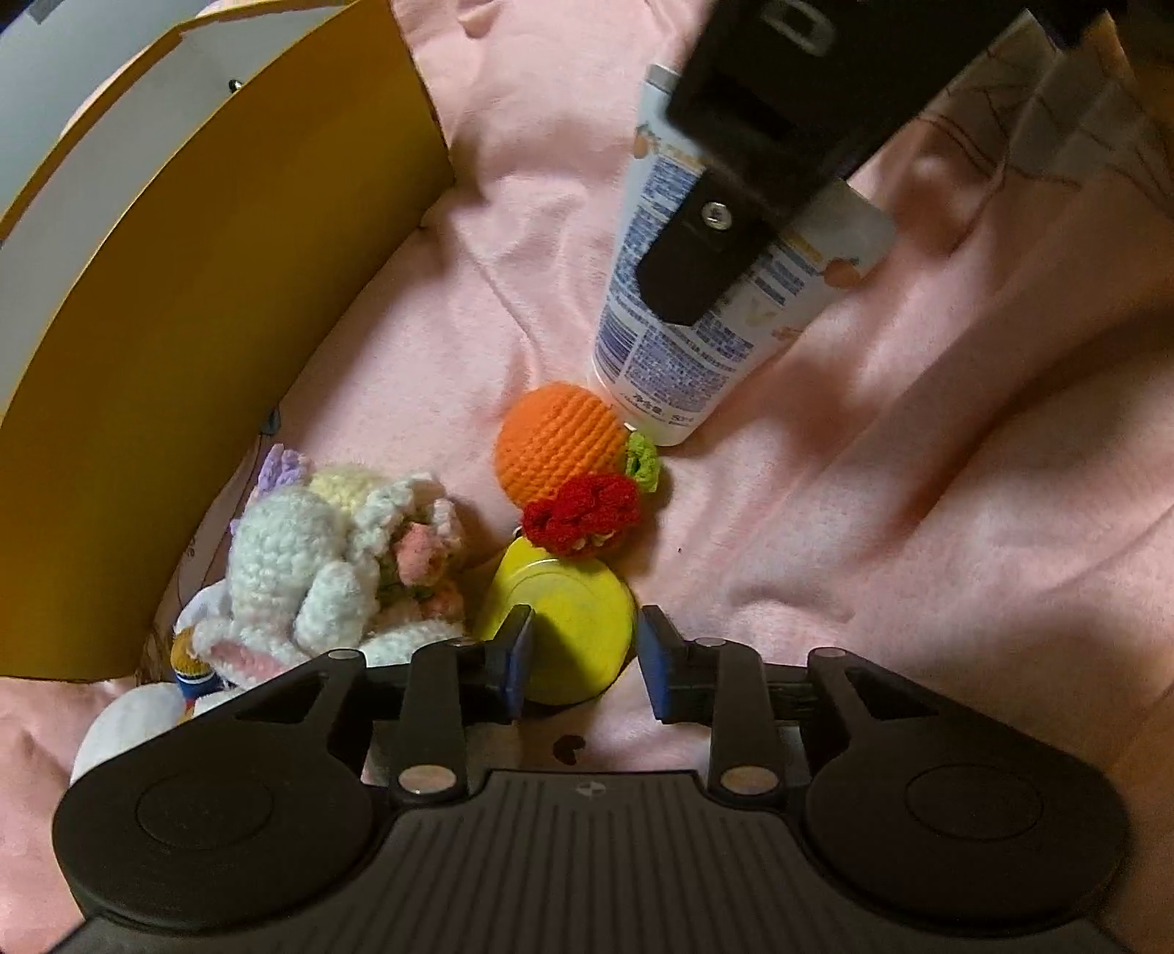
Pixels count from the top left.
1. Is the orange crochet ball too broad to fit between fingers with a 20 mm opening? Answer yes or no.
Yes
2. Express, in the camera's frame, the shift needed to bring the red flower at x=588, y=508 to the location of the orange crochet ball at x=560, y=432: left/right, up/down, forward/back.
Left: 8 mm, up: 22 mm and forward: 7 mm
3. Does the red flower come in narrower than 34 mm? Answer yes or no.
Yes
